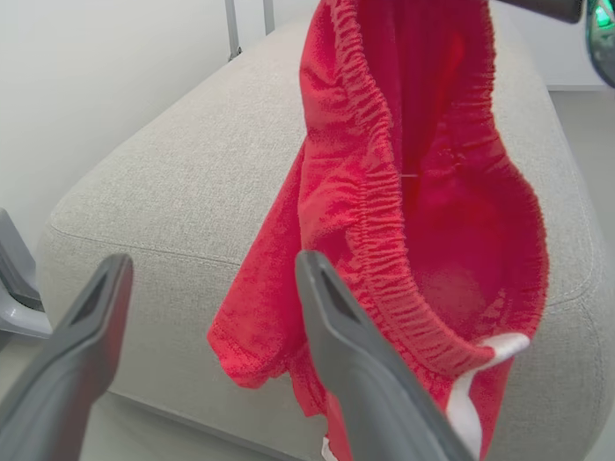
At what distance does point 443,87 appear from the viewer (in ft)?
0.596

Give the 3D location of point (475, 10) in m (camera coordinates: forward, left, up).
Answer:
(0.163, -0.058, 0.078)

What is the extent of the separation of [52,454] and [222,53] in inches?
58.61

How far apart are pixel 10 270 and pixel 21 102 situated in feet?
0.971

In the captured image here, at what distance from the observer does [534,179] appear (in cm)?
40.0

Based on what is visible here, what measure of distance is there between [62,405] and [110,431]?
631mm

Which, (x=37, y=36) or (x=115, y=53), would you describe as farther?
(x=115, y=53)

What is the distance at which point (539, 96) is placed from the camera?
593 millimetres

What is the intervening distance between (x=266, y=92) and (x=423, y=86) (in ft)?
1.412

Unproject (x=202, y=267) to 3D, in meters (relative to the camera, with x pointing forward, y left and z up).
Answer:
(0.362, 0.090, -0.032)

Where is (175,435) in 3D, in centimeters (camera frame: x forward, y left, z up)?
(57.8, 18.3, -28.9)

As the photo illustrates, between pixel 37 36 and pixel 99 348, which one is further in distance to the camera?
pixel 37 36

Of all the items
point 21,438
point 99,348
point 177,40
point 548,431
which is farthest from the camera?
point 177,40

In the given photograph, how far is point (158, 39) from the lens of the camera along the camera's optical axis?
103.4 cm

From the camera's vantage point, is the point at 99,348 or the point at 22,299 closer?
the point at 99,348

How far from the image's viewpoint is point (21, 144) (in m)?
0.674

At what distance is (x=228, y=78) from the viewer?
0.679 meters

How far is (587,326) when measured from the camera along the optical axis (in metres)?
0.318

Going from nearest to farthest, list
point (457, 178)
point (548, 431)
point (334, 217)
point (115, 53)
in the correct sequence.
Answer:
point (334, 217), point (457, 178), point (548, 431), point (115, 53)

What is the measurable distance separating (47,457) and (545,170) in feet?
1.460

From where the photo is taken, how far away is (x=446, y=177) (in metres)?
0.194

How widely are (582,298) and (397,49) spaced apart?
0.788 feet

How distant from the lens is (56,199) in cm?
76.8
